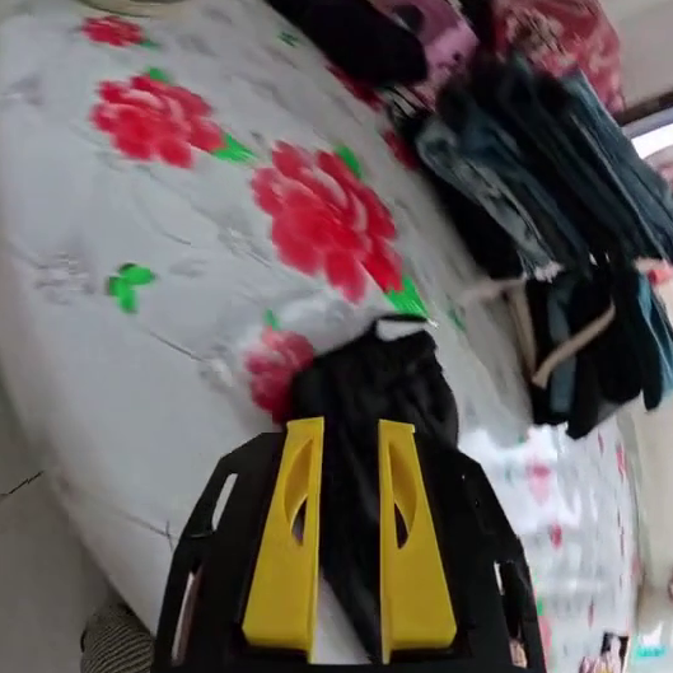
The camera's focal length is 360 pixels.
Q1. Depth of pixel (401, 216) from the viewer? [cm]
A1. 60.5 centimeters or so.

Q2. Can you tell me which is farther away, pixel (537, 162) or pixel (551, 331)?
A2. Pixel (551, 331) lies farther out.

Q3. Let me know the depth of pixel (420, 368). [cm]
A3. It's about 39.6 centimeters away.

